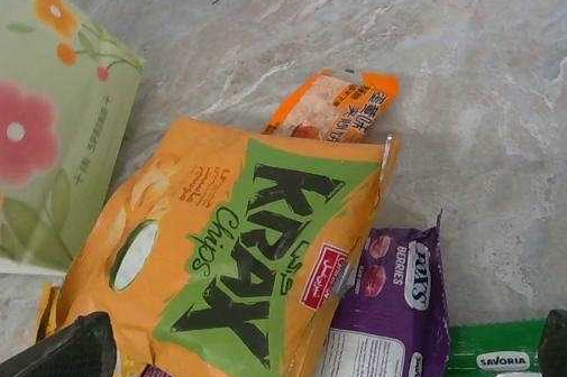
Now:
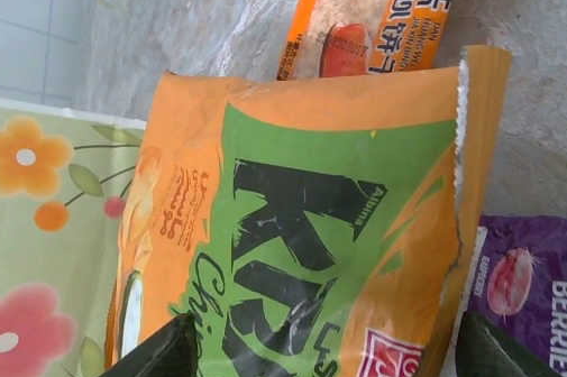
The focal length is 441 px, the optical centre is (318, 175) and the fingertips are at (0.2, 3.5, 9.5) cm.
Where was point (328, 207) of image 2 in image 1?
[314, 188]
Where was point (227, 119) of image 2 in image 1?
[250, 145]
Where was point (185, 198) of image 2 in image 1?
[204, 182]
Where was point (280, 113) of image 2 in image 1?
[290, 147]
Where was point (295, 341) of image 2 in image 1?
[280, 251]
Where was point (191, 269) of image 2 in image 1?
[212, 215]
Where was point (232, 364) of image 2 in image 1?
[236, 263]
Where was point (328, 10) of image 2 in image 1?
[298, 116]
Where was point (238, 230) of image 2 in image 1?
[255, 196]
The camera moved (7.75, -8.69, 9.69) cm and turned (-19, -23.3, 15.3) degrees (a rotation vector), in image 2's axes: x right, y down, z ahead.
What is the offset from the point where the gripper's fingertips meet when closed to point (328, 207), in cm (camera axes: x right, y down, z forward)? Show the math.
In image 1: (314, 188)
Lens distortion: small
Without the rotation = (314, 188) rotated by (19, 23.3, -15.3) degrees = (490, 6)
Parallax in y = 6 - 207 = -201 px
Pixels from centre = 6 - 175 = -169 px
Depth = (focal length * move down - pixels from centre * move ahead) / parallax = (441 * (-8.69) - (-169) * 9.69) / (-201) = (-3832.29 - (-1637.61)) / (-201) = -2194.68 / (-201) = 10.9 cm
Right of the camera = (x - centre x) * depth / focal length = (328 - 318) * 10.9 / 441 = 0.2 cm
Down from the camera = (y - centre y) * depth / focal length = (207 - 175) * 10.9 / 441 = 0.8 cm
From the fingertips = (right, down, depth) - fingertips = (0.2, 0.8, 10.9) - (0.2, 3.5, 9.5) = (0.0, -2.7, 1.4) cm
Would closing now pinch that exact spot? no
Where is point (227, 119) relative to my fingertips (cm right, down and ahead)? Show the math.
In image 1: (250, 145)
Lens distortion: small
Without the rotation = (250, 145) rotated by (19, 23.3, -15.3) degrees = (406, -17)
Parallax in x = 406 - 227 = 179 px
Pixels from centre = 406 - 318 = 88 px
Depth = (focal length * move right - pixels from centre * move ahead) / parallax = (441 * 7.75 - 88 * 9.69) / 179 = (3417.75 - 852.72) / 179 = 2565.03 / 179 = 14.3 cm
Right of the camera = (x - centre x) * depth / focal length = (227 - 318) * 14.3 / 441 = -3.0 cm
Down from the camera = (y - centre y) * depth / focal length = (119 - 175) * 14.3 / 441 = -1.8 cm
From the fingertips = (right, down, depth) - fingertips = (-3.0, -1.8, 14.3) - (0.2, 3.5, 9.5) = (-3.2, -5.3, 4.8) cm
Would closing now pinch that exact spot? no
